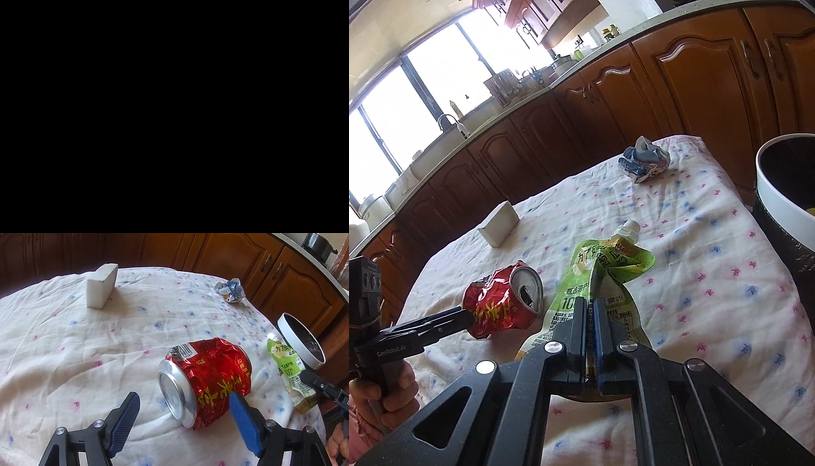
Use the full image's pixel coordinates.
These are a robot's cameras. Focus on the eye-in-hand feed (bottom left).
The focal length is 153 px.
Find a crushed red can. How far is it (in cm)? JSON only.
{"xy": [206, 382], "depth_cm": 12.4}
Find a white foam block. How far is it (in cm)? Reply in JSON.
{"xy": [102, 286], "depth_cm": 19.0}
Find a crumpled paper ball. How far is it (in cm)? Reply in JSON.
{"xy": [230, 290], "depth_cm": 34.2}
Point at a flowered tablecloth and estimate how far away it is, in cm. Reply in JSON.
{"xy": [86, 346], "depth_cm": 17.4}
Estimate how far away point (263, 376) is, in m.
0.232
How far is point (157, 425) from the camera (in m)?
0.146
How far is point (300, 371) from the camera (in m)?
0.169
